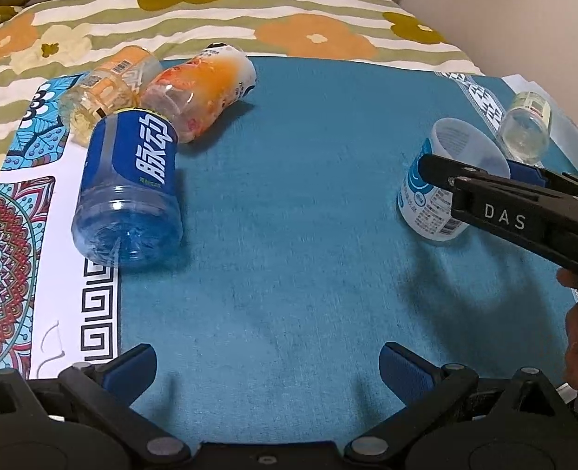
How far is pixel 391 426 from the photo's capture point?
6.5 cm

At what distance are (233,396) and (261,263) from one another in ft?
0.275

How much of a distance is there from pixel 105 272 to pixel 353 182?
0.191 meters

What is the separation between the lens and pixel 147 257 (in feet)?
0.634

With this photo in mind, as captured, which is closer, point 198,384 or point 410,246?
point 198,384

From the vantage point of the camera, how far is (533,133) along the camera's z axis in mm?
301

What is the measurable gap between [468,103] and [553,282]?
0.788ft

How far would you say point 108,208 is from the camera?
0.157m

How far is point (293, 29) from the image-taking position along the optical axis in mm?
741

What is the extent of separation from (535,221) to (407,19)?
1086 mm

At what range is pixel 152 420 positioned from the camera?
0.518ft

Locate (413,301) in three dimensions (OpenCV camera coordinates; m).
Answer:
(0.084, 0.043, 0.220)

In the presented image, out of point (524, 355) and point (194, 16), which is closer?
point (524, 355)

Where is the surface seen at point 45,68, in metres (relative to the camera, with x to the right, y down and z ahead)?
(-0.552, -0.408, 0.590)

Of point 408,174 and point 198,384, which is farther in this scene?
point 408,174

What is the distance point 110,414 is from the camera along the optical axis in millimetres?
64

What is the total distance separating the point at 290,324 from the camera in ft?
0.656

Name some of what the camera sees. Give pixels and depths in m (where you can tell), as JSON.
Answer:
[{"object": "small clear jar", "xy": [525, 133]}, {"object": "cup", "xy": [432, 210], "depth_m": 0.221}, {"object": "orange bottle", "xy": [200, 93], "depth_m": 0.225}, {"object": "blue-labelled bottle", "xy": [131, 190], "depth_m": 0.161}]
